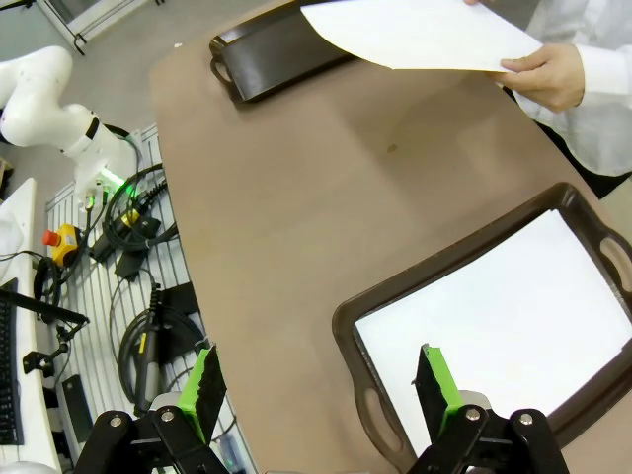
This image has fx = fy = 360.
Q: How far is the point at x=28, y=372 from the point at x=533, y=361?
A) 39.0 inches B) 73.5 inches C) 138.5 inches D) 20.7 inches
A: A)
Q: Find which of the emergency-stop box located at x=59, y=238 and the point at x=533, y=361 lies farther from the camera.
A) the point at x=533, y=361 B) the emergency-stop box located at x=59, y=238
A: B)
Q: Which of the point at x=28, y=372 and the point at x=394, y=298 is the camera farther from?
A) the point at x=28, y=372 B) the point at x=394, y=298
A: A)
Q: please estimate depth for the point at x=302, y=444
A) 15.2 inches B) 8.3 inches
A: A)
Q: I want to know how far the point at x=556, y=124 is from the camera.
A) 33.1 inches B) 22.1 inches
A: B)
